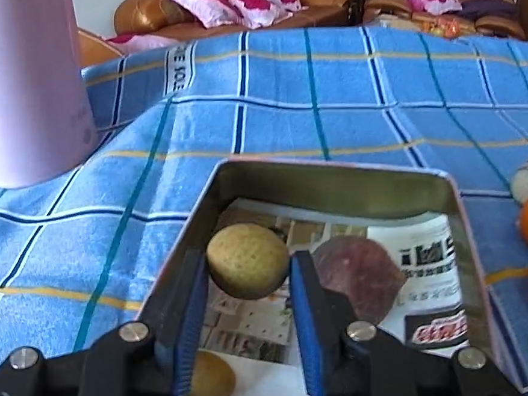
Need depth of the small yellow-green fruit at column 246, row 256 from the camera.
112 millimetres
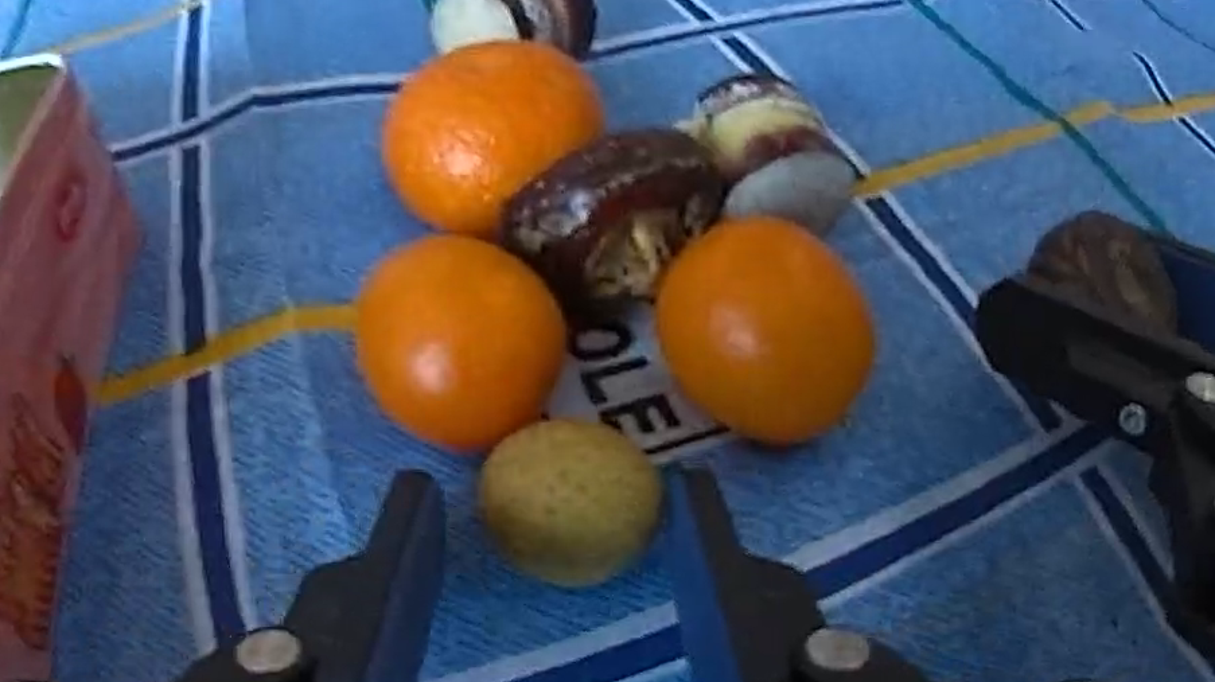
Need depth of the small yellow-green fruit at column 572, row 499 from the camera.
111 millimetres
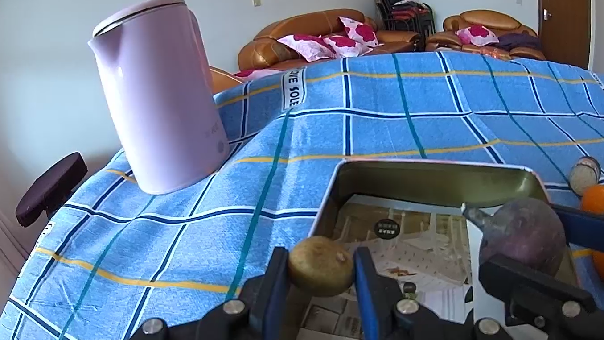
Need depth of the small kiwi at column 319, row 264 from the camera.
103 millimetres
